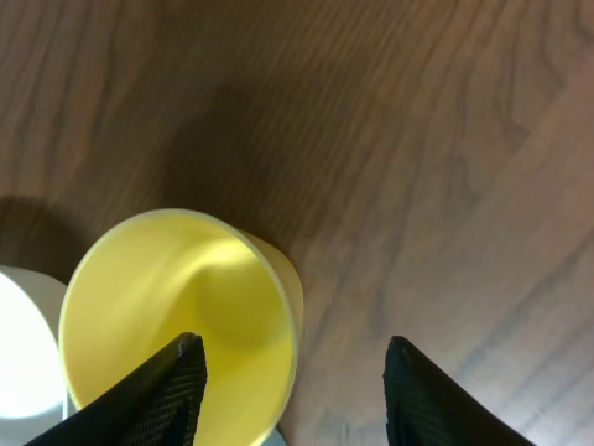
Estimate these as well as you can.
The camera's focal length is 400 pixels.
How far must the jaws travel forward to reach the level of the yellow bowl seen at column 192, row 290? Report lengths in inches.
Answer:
around 3.3 inches
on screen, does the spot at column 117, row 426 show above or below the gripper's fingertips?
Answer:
below
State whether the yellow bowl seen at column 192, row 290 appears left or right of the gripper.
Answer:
left
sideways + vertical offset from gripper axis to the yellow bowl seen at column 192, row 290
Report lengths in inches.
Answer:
left by 1.8 inches and down by 1.4 inches
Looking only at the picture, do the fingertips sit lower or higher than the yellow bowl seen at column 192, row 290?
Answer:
lower
